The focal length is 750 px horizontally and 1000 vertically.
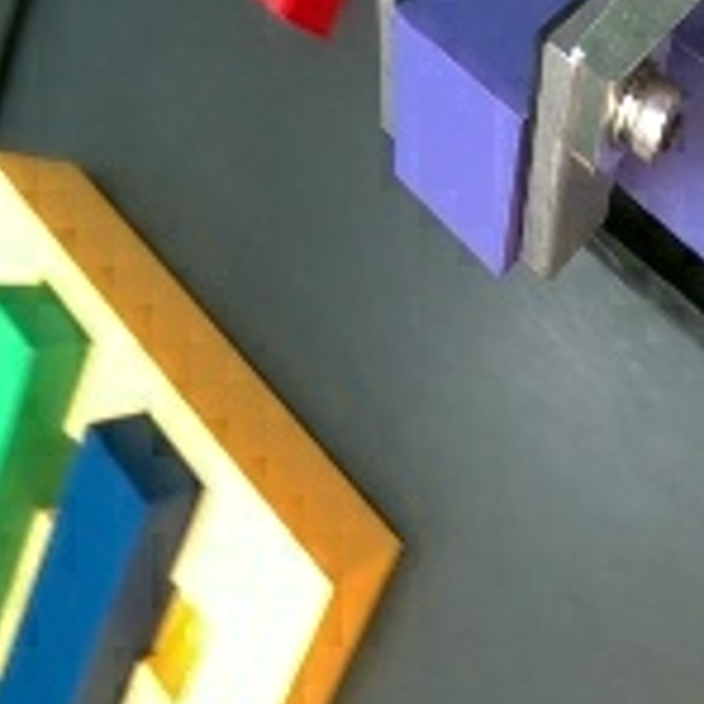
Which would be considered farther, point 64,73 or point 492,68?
point 64,73

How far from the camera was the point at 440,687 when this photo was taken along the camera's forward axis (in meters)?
0.304

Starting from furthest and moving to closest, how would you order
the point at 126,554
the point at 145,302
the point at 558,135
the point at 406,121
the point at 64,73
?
the point at 64,73, the point at 145,302, the point at 126,554, the point at 406,121, the point at 558,135

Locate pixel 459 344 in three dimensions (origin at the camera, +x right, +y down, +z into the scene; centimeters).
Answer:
(4.3, -0.2, 29.3)

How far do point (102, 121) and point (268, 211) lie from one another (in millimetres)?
114

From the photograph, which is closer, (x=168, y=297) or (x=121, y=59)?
(x=168, y=297)

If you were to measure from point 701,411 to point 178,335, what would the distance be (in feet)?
0.703

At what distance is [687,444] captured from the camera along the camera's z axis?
9.77 inches

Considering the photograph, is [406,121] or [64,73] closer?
[406,121]

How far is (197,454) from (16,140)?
0.222 m

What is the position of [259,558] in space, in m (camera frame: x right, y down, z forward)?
(-0.033, 0.056, 0.281)

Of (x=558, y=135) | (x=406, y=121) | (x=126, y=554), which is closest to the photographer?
(x=558, y=135)

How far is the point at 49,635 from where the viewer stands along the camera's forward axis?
303 millimetres

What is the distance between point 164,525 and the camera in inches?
11.24

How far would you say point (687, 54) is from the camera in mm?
136

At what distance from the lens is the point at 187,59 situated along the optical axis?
1.191ft

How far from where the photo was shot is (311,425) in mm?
333

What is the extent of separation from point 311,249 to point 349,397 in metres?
0.051

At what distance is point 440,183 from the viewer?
5.94 inches

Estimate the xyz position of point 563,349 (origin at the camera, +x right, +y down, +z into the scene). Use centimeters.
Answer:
(7.9, -0.1, 27.0)

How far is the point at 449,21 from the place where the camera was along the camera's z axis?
138 mm
